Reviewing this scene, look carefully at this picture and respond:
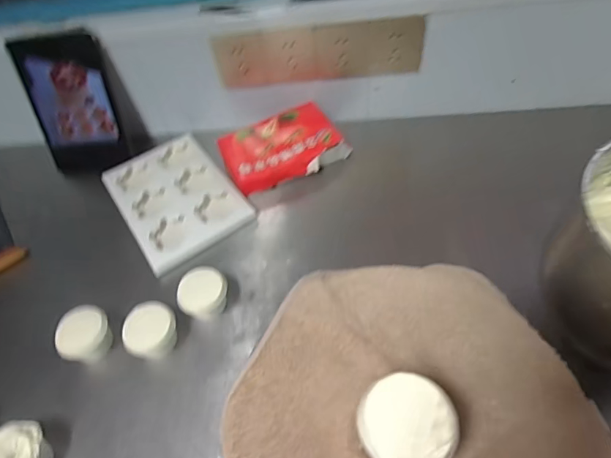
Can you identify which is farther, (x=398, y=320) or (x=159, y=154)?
(x=159, y=154)

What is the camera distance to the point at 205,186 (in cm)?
70.5

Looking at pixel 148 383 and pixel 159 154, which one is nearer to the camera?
pixel 148 383

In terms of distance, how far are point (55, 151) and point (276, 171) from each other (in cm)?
41.0

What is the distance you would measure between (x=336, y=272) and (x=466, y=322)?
0.451 ft

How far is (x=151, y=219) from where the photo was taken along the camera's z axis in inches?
27.22

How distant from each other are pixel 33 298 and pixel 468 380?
81.9 cm

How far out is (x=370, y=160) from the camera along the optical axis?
2.798 feet

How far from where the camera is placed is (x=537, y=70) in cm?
74.5

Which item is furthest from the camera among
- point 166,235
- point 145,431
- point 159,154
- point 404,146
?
point 404,146

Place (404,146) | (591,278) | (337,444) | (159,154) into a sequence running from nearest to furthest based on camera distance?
(337,444) < (591,278) < (159,154) < (404,146)

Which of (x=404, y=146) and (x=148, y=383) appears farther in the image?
(x=404, y=146)

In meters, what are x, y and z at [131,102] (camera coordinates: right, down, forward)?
(-0.313, -0.227, 0.745)

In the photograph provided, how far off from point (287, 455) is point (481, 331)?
0.210 metres

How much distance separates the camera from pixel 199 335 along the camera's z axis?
0.569 m

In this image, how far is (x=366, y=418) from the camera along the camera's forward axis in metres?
0.297

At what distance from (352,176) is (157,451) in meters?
0.594

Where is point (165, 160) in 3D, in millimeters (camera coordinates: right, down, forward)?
(-249, -121, 738)

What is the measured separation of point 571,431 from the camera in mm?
343

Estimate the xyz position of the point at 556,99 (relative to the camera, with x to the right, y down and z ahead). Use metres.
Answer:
(0.453, -0.233, 0.786)

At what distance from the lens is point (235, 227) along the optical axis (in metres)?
0.660

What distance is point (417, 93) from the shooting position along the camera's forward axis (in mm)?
761

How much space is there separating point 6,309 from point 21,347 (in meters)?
0.106
